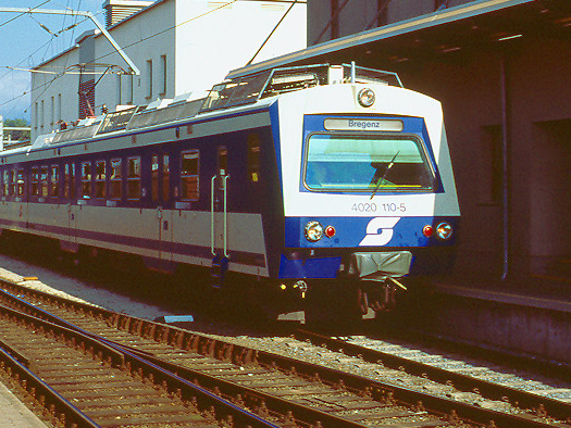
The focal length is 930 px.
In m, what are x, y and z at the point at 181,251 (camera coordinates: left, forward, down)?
(1.58, 14.01, 0.57)

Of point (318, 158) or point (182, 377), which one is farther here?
point (318, 158)

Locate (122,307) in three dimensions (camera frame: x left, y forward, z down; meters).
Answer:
(2.74, 15.52, 1.58)

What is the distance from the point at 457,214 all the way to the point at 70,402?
6051mm

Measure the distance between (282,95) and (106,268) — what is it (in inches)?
345

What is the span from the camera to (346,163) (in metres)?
11.6

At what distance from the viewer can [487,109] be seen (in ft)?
53.0

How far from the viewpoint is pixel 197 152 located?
1352cm

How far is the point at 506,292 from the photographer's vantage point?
12.6 meters

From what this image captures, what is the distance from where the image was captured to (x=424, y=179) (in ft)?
39.6

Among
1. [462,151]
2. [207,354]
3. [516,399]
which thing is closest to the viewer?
[516,399]

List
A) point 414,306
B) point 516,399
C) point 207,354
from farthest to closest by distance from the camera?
point 414,306 → point 207,354 → point 516,399

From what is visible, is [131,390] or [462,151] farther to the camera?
[462,151]

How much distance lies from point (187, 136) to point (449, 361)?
5.32m

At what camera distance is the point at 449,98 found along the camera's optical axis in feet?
56.1

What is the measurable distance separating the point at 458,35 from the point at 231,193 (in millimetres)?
4719

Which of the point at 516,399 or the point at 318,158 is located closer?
the point at 516,399

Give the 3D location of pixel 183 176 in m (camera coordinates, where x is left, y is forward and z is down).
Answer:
(1.55, 13.99, -0.57)

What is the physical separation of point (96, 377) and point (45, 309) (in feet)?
19.4

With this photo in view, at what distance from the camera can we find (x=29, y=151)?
23.2 meters

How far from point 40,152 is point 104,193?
5.53 m

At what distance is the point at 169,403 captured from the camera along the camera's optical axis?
840 cm

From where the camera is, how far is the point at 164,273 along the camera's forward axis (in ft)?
49.3
